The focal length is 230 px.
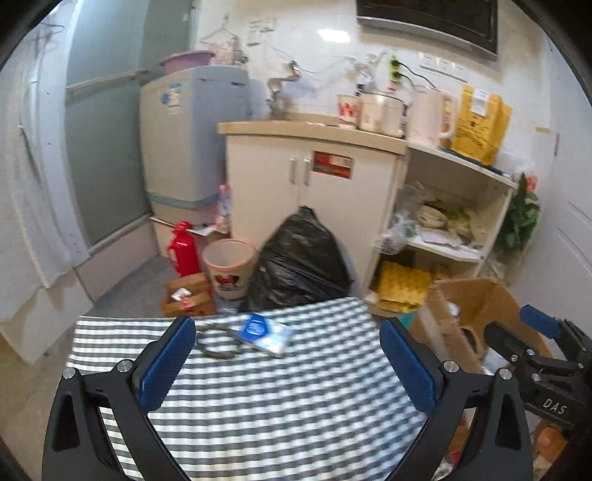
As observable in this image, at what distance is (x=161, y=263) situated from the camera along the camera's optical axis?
1.295 m

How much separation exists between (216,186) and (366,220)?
0.707 m

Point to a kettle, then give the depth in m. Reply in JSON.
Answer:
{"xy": [431, 118], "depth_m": 0.588}

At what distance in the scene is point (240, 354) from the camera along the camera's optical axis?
32.5 cm

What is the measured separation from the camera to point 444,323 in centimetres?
27.1

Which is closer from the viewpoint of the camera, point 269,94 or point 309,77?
point 309,77

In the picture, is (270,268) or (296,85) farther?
(296,85)

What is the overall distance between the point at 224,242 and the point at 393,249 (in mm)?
778

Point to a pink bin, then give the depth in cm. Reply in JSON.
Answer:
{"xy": [229, 268], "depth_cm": 95.9}

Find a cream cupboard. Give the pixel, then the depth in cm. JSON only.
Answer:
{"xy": [311, 185], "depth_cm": 82.8}

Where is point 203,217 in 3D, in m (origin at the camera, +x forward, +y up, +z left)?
(1.073, 0.180, 0.417)

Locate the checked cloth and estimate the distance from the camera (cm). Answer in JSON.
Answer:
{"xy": [296, 400], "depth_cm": 26.4}

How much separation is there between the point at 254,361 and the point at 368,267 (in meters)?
0.703

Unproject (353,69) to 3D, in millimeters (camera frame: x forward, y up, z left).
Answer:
(817, 912, -329)

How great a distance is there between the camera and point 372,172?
0.705m

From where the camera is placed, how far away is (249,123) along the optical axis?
778 mm

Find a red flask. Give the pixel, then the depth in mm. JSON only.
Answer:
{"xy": [183, 248], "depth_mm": 973}

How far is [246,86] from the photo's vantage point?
3.154ft

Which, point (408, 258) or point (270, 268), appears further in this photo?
point (408, 258)

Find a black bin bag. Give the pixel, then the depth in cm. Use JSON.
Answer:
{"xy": [300, 259], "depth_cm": 84.0}

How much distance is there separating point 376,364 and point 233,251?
3.003ft

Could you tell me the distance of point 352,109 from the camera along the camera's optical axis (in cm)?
65.6

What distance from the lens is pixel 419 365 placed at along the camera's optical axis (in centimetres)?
6.9
